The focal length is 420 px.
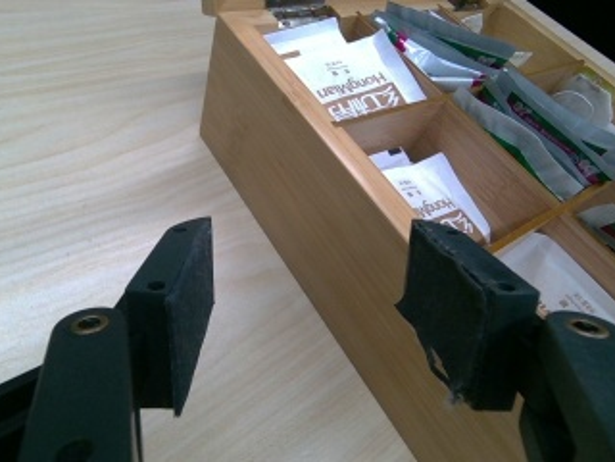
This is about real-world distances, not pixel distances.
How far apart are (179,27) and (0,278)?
21.9 centimetres

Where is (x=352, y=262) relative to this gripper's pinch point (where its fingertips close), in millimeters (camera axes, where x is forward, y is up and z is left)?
(51, -5, -16)

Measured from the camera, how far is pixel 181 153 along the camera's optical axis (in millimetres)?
229

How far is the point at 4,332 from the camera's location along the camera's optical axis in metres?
0.15

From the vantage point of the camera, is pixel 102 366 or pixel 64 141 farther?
pixel 64 141

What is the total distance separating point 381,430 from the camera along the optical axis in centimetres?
17.5

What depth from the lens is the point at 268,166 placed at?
0.19 meters

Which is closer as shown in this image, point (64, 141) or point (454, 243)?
point (454, 243)

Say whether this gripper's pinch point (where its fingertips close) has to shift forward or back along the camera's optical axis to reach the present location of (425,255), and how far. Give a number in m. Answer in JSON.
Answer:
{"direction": "back", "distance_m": 0.019}

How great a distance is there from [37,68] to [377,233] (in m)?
0.22

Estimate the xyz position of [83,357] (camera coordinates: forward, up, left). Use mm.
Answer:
(57, -18, 32)

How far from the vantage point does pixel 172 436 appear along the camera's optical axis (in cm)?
14.9

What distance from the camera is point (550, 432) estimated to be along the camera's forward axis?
0.220ft

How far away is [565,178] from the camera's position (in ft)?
0.58

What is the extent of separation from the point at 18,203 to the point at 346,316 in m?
0.16

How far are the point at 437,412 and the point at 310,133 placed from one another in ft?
0.37

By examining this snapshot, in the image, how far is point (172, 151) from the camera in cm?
22.7

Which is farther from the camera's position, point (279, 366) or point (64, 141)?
point (64, 141)

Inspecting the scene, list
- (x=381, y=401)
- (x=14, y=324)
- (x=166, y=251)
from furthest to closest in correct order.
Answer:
(x=381, y=401)
(x=14, y=324)
(x=166, y=251)

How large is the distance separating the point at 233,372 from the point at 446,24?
0.20 m

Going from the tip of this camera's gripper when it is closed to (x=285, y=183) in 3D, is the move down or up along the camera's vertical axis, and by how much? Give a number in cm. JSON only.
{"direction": "up", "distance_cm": 2.8}

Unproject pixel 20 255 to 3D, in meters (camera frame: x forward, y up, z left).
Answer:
(0.168, -0.010, 0.122)

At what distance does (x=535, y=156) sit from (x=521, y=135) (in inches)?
0.43

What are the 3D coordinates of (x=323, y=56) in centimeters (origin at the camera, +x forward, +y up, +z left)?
(20.2, 8.4, -0.8)

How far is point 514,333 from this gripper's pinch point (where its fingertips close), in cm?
5.3

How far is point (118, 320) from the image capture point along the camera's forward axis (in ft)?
0.21

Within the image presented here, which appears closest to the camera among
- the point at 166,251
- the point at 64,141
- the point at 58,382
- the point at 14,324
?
the point at 58,382
